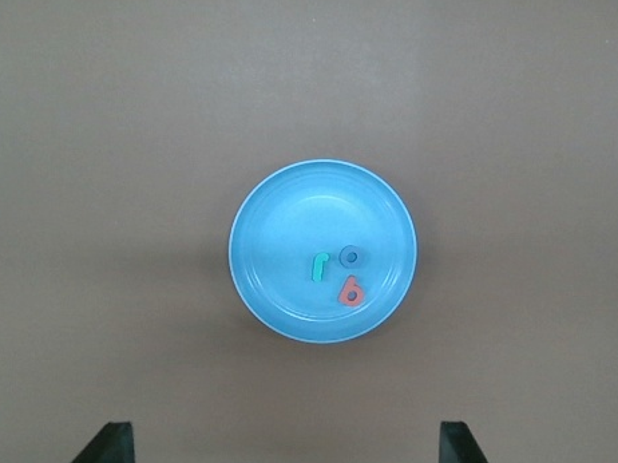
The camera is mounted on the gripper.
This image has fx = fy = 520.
left or right of the jaws: the blue plate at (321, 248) Right
How much more forward travel do the fingers need to be level with the blue plate? 40.4 centimeters
